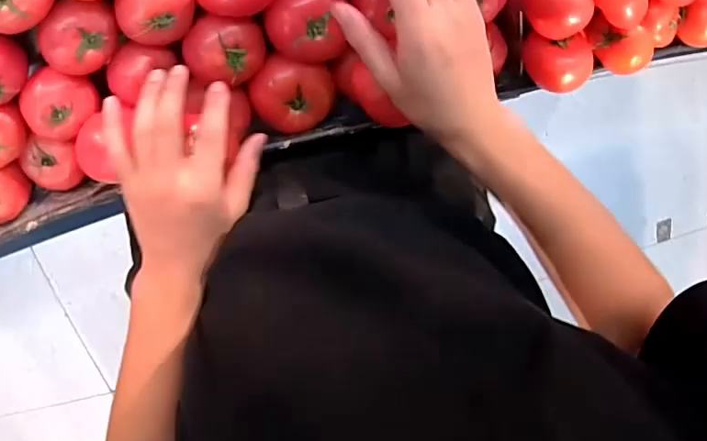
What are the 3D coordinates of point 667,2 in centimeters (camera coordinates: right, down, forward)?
(31.3, -21.5, 45.7)

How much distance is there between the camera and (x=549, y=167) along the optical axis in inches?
15.68

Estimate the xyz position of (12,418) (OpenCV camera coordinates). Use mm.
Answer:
(-1155, 670, 1593)

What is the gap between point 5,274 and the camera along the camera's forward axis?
139.8 cm

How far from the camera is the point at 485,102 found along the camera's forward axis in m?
0.392

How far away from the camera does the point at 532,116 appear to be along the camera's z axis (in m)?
1.437

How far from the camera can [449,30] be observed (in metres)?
0.358

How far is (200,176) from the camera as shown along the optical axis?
402 millimetres

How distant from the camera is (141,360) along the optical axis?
43.2 cm

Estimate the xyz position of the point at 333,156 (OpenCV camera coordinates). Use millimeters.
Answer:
(-17, -58, 514)

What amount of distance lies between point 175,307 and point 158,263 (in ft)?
0.126

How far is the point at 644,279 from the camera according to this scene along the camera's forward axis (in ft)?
1.265

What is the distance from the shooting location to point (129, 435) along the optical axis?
420 mm
